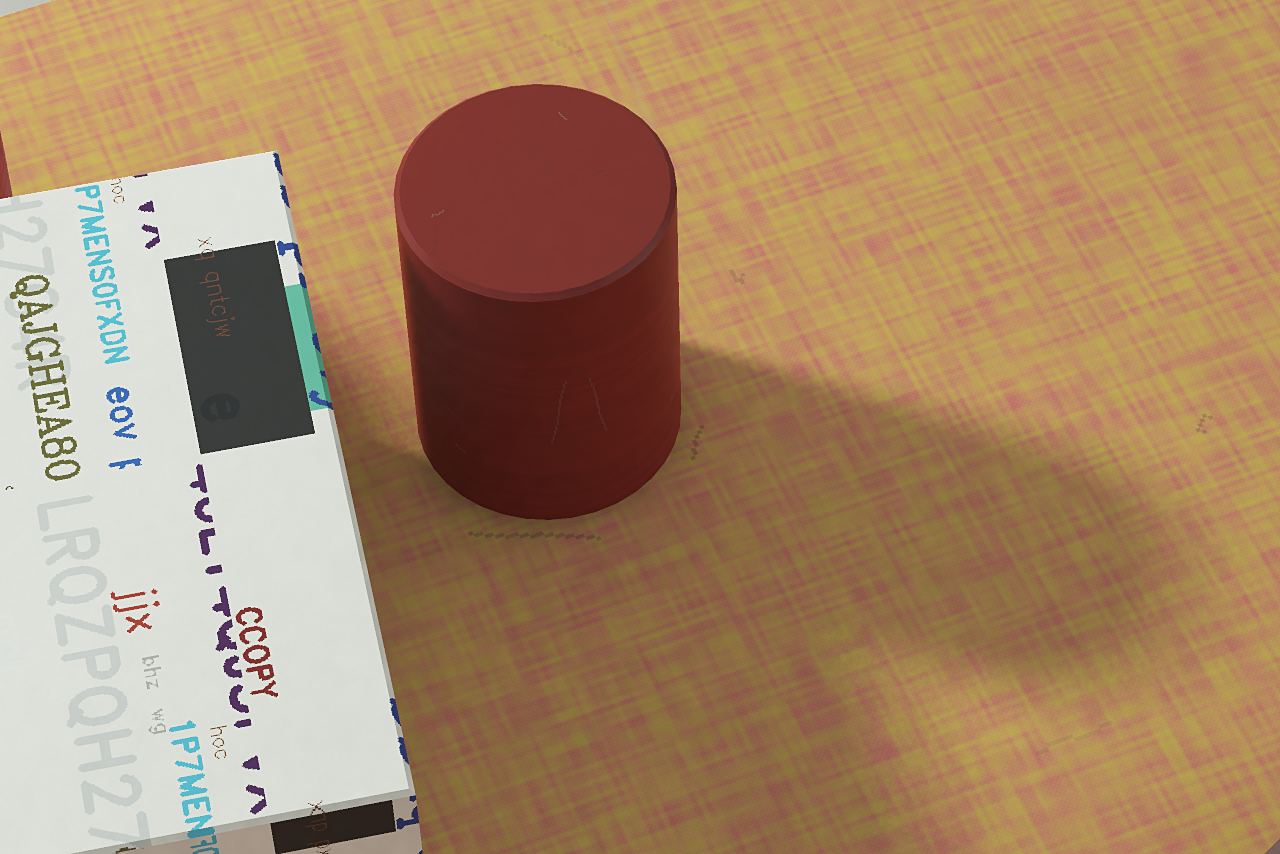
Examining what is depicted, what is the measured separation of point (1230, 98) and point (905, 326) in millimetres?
80

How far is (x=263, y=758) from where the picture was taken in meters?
0.600

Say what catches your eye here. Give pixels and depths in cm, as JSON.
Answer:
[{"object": "cylinder", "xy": [541, 299], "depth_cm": 66.4}]

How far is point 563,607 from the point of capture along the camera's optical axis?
702 millimetres

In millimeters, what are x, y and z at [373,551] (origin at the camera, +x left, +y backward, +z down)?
(45, -709, 21)

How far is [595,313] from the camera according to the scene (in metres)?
0.670

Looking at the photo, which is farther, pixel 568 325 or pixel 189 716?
pixel 568 325

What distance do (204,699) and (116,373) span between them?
61 mm

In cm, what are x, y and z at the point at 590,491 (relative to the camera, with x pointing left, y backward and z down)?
(0.8, -70.7, 1.1)

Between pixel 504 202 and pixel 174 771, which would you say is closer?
pixel 174 771

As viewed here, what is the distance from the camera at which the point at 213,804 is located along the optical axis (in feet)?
1.955

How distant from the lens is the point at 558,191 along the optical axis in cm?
67.6

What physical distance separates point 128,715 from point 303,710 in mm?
25

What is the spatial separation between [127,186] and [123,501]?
0.061m

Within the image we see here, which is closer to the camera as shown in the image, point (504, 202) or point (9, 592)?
point (9, 592)

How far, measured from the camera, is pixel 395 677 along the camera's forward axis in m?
0.694

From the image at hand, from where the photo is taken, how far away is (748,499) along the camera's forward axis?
714mm

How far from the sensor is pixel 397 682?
0.694 metres
